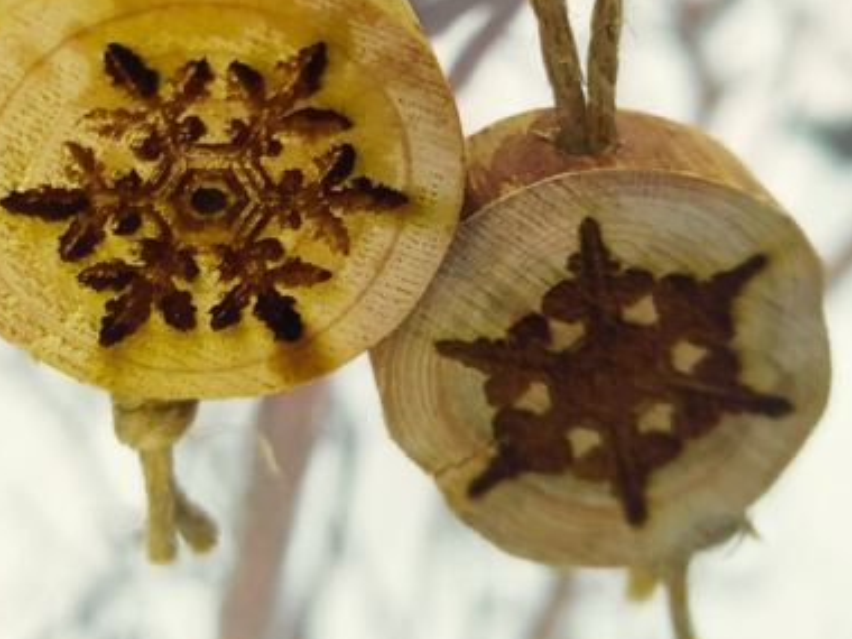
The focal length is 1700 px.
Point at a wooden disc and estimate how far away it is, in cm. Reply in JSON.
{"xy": [191, 151], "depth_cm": 12.7}
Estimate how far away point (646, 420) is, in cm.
14.9
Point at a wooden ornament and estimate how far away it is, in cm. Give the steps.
Pixel: (610, 350)
Edge pixels: (561, 561), (664, 122)
Apparent span = √((664 - 561)² + (561 - 122)²) = 451 px
Actual span ≈ 3.9 cm
Depth = focal length × actual span / apparent span = 1700 × 3.9 / 451 = 14.7 cm
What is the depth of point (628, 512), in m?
0.152
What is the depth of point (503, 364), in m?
0.145
